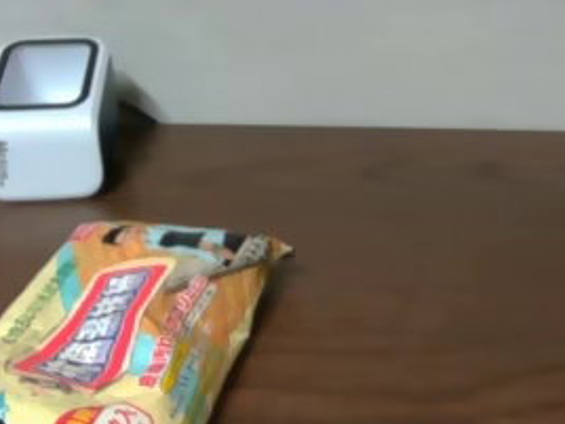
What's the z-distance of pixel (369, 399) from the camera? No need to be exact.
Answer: about 324mm
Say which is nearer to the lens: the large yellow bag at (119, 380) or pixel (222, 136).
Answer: the large yellow bag at (119, 380)
